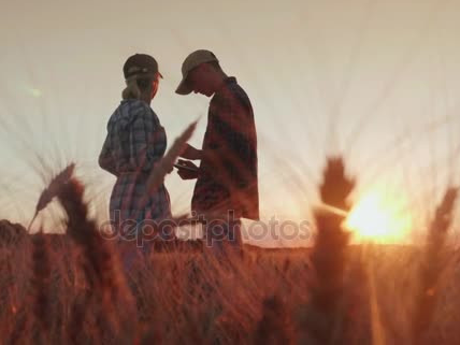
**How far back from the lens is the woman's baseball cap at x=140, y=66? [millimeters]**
~4973mm

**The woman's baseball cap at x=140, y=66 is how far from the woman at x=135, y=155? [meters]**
~0.550m

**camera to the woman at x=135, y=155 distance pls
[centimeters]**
~467.1cm

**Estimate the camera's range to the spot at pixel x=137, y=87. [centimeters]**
~492.2cm

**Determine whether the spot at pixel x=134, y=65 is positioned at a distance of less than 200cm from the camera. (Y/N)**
N

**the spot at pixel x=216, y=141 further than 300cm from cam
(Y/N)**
Y

